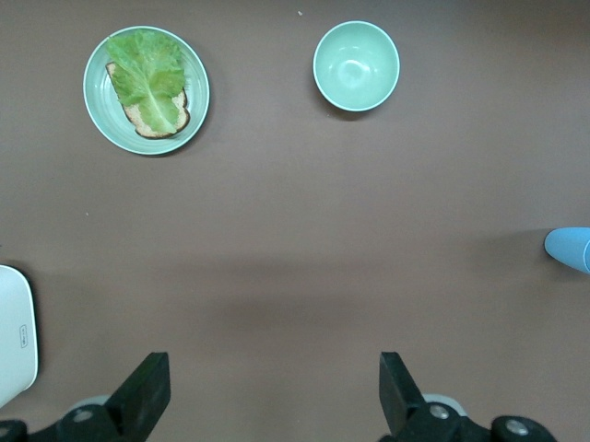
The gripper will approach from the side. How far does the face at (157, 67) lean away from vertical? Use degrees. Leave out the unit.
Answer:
79
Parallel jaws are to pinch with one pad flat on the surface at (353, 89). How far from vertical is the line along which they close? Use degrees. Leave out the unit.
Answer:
6
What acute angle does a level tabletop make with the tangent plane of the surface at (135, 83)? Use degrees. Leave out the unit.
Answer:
13
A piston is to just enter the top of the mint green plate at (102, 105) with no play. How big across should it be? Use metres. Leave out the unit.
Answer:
0.184
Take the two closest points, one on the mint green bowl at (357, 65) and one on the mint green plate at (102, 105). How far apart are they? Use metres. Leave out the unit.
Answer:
0.170
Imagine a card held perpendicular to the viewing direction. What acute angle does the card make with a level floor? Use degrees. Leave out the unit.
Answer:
7
